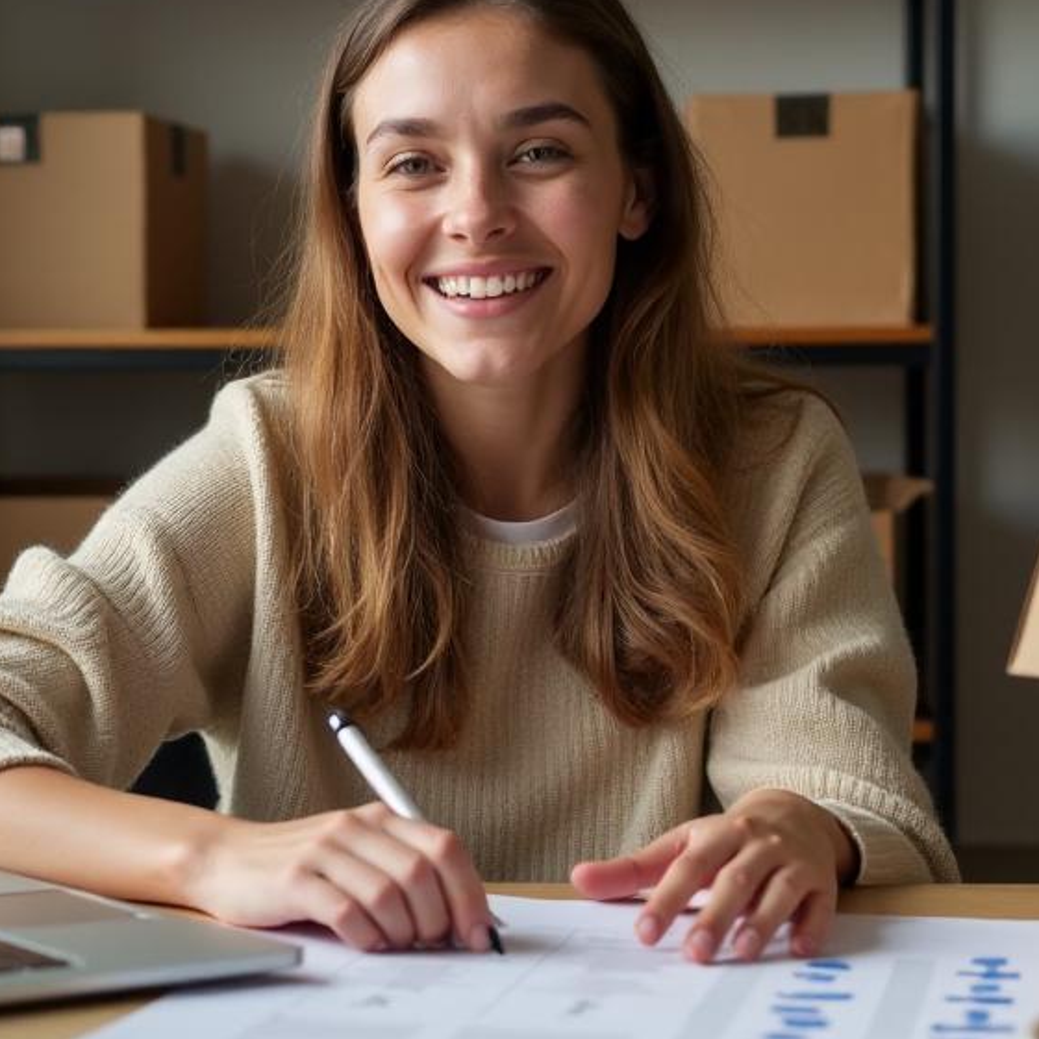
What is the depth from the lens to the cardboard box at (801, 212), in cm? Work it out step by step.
Edge pixels: (801, 93), (801, 333)
Actual span across the line of sight ≈ 29.0 cm
Span in the image = 333 - 93 = 240 px
Focal length ≈ 2350 px
Distance from the camera = focal length · actual span / span in the image = 2350 · 29.0 / 240 = 284.0 cm
